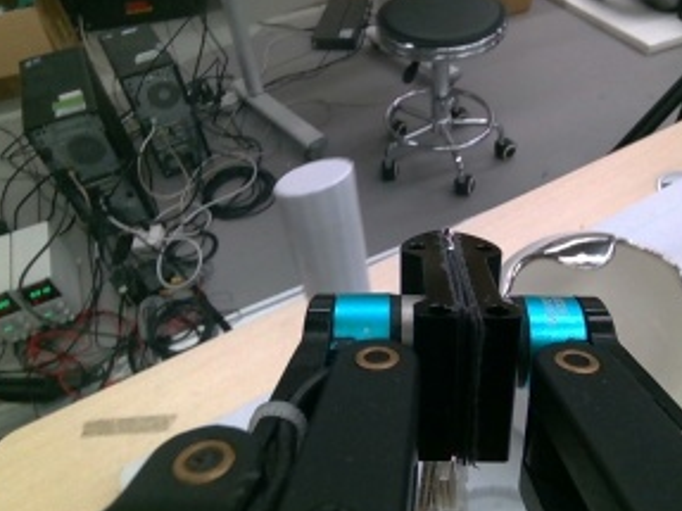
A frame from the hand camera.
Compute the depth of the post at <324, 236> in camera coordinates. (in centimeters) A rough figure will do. Around 13 centimeters.
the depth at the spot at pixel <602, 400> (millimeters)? Somewhere near 61 millimeters.
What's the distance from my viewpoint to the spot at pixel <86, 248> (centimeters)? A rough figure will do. Depth: 150 centimeters.
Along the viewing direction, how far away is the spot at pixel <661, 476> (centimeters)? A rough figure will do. It's 5 centimeters away.
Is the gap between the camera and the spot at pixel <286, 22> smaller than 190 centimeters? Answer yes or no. no
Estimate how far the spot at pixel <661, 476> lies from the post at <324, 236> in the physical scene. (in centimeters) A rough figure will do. Roughly 9 centimeters.
